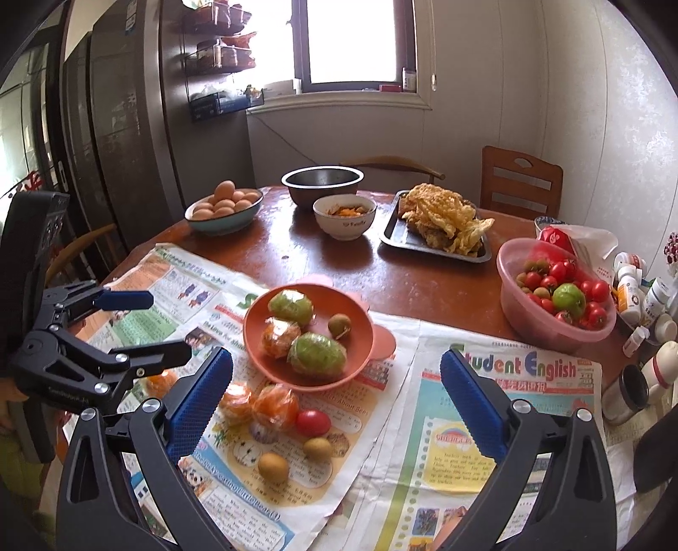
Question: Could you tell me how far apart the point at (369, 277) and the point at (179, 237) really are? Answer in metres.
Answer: 0.448 m

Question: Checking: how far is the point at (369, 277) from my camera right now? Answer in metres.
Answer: 0.385 m

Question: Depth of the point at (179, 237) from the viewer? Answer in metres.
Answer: 0.523 m

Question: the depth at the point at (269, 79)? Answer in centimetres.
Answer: 104.3 cm

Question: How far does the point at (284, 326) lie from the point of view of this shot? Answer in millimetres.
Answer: 265 mm

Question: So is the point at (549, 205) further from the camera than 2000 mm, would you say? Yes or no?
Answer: no

